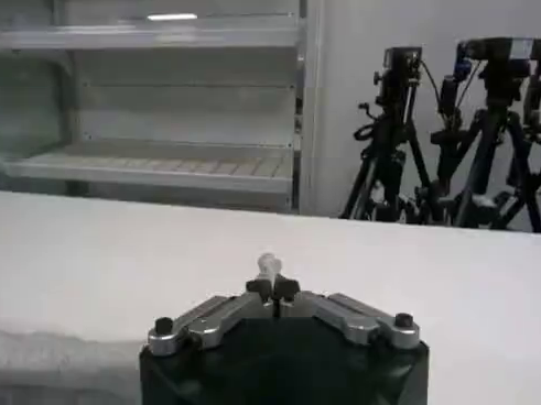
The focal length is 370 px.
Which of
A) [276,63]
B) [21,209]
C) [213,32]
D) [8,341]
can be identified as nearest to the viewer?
[8,341]

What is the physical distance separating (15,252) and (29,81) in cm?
100.7

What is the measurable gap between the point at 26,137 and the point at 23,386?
3.935 feet

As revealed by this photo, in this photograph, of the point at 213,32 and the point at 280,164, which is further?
the point at 280,164

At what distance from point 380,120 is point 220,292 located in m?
0.793

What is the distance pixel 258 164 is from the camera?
3.639ft

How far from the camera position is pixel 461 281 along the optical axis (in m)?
0.402

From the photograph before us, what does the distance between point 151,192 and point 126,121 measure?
11.13 inches

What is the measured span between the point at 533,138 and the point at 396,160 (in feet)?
1.581

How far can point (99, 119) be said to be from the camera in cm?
139.7

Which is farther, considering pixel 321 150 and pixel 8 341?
pixel 321 150

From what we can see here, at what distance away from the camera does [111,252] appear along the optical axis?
45.7cm

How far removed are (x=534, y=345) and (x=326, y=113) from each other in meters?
1.138

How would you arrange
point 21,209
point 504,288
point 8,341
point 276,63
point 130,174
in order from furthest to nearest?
point 276,63
point 130,174
point 21,209
point 504,288
point 8,341

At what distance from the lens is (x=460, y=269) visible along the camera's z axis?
0.428m

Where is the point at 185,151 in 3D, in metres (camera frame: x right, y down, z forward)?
(-0.292, -0.176, 1.256)

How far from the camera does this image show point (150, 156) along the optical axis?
1.198 meters

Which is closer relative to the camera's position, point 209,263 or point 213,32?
point 209,263

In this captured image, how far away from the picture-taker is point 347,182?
1.387 meters

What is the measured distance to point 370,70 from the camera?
132.4 centimetres

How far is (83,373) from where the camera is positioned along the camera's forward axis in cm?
27.3

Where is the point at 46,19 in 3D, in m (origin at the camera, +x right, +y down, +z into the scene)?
(-0.780, -0.638, 1.255)

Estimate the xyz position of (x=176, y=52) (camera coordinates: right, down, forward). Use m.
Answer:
(-0.325, -0.521, 1.265)
